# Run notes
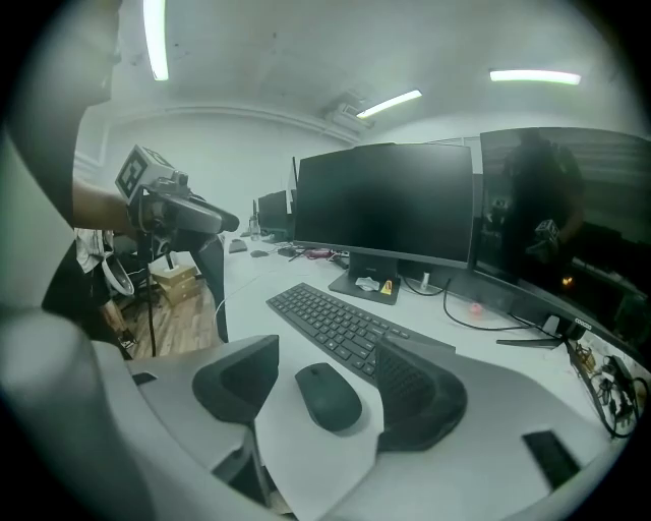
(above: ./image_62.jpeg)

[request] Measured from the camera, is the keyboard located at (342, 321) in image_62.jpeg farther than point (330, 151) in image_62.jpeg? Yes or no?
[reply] No.
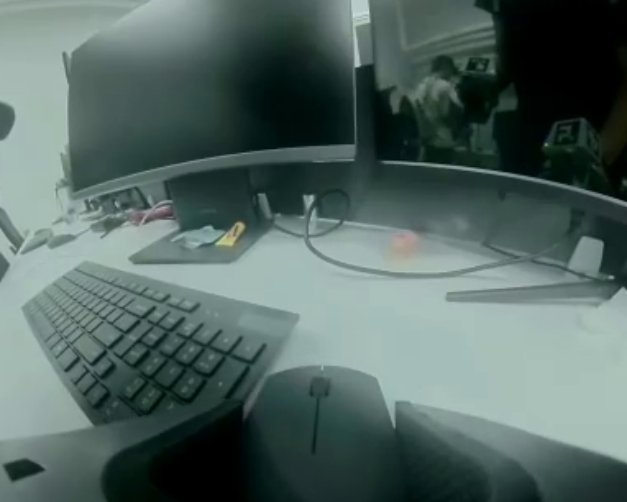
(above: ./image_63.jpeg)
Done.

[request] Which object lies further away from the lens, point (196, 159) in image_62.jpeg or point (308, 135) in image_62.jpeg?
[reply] point (308, 135) in image_62.jpeg
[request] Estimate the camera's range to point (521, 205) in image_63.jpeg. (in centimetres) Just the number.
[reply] 26.8
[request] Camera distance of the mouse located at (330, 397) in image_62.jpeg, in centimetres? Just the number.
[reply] 15.5
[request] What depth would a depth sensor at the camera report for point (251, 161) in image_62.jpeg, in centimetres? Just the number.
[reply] 230.2
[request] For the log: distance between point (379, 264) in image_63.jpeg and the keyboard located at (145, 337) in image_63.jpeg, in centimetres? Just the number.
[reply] 25.2
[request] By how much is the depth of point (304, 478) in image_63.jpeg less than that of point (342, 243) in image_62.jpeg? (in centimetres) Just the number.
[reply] 40.6
